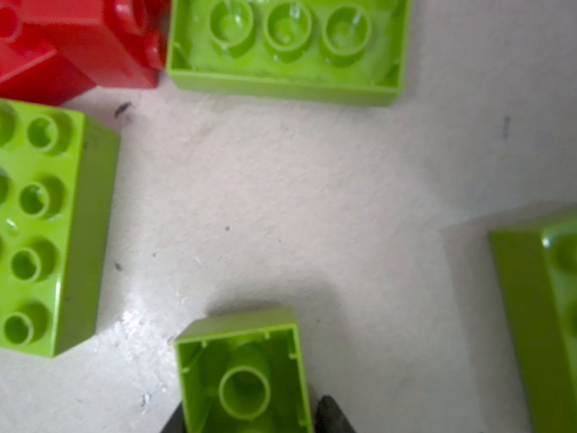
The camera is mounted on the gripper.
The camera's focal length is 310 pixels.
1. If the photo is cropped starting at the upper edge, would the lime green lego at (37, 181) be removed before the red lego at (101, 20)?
No.
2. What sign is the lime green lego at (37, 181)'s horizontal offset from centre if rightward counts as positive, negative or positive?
Negative.
